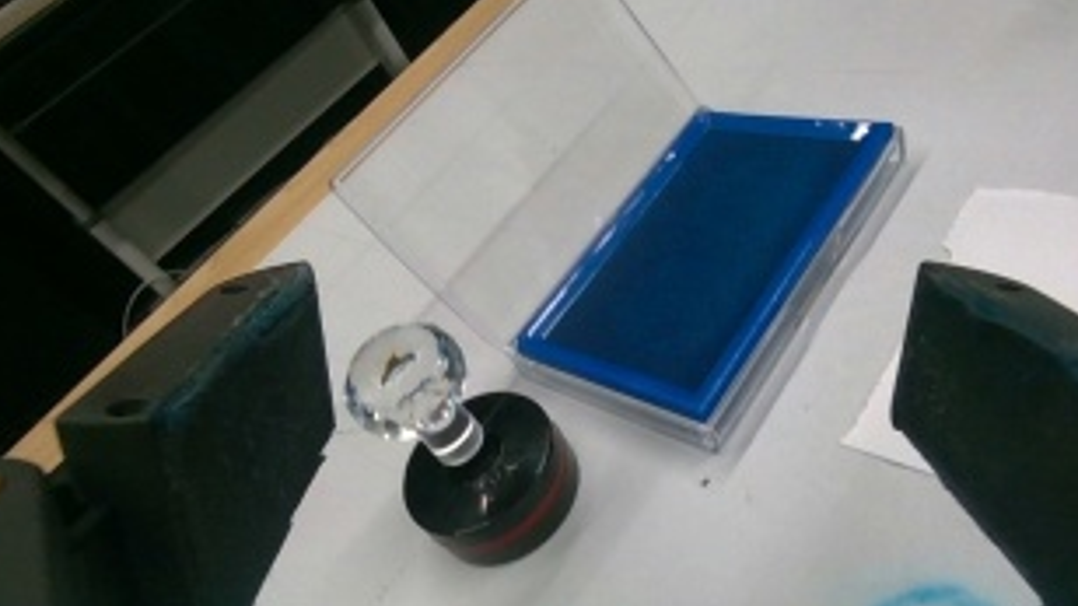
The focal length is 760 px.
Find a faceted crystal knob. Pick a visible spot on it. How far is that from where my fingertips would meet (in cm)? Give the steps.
Where the fingertips would meet: at (608, 325), depth ≈ 10.8 cm
Faceted crystal knob: at (407, 373), depth ≈ 20.2 cm
Forward = object depth - fingertip depth = 20.2 - 10.8 = 9.4 cm
Right of the fingertips ≈ -4.9 cm
Down from the fingertips ≈ 0.9 cm
Total distance = √(forward² + right² + down²) = √(9.4² + (-4.9)² + 0.9²) = 10.6 cm
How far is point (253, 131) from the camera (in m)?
1.66
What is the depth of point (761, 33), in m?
0.37
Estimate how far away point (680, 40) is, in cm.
39.4
